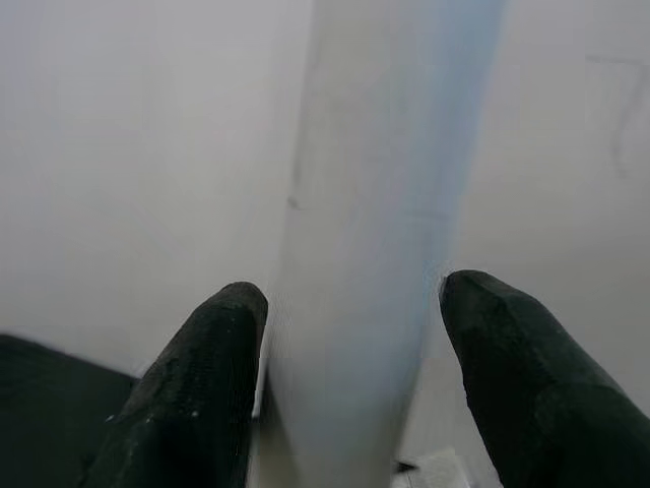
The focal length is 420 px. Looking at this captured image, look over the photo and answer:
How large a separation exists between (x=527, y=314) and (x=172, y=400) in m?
0.060

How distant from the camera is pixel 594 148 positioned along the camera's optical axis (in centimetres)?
28.6

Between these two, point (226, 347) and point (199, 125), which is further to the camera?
point (199, 125)

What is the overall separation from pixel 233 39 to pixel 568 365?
32.7 cm

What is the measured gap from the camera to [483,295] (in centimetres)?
8.3

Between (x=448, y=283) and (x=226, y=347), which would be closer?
(x=226, y=347)

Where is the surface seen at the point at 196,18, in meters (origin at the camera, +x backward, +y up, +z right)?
(-0.317, 0.177, -0.103)

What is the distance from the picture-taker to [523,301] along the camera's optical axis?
0.077 m

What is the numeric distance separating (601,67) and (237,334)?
0.307m

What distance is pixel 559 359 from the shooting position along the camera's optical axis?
0.206 feet

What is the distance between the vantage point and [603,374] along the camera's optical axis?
61mm

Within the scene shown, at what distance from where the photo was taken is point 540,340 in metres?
0.066

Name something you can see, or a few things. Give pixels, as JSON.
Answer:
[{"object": "leg", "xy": [376, 255]}]

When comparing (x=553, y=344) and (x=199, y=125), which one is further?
(x=199, y=125)

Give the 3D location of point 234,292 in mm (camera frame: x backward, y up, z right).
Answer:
(-91, -10, -21)

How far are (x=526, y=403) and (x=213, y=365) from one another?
5.0cm

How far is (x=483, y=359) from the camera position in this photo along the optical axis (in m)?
0.075

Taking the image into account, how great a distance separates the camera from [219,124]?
33.8cm
